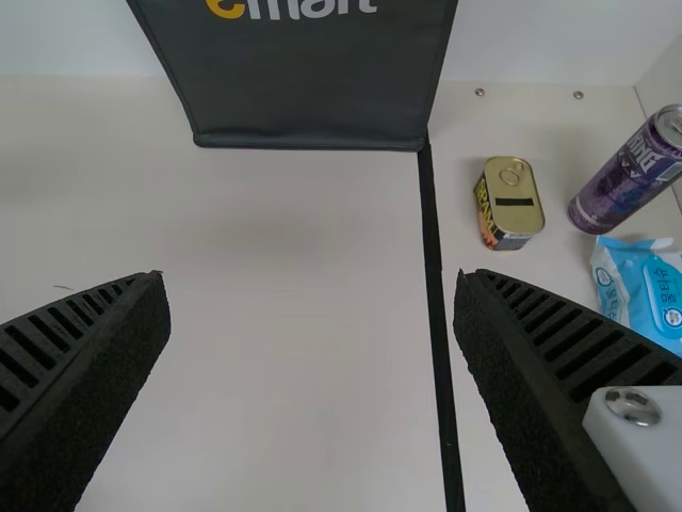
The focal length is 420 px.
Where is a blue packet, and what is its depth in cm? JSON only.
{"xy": [639, 291], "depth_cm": 40.8}
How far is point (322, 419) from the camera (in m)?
0.404
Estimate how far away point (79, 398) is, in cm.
7.3
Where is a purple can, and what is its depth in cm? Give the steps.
Pixel: (629, 176)
Opposite edges: (616, 153), (659, 194)
Size in pixels = √((659 - 616)² + (194 - 153)²) = 59 px
Physical size ≈ 5.7 cm
Depth = focal length × physical size / size in pixels = 420 × 5.7 / 59 = 40.6 cm
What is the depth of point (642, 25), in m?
0.516
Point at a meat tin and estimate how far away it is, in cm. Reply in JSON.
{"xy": [510, 204], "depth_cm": 45.5}
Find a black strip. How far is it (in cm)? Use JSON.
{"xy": [436, 257], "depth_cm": 47.8}
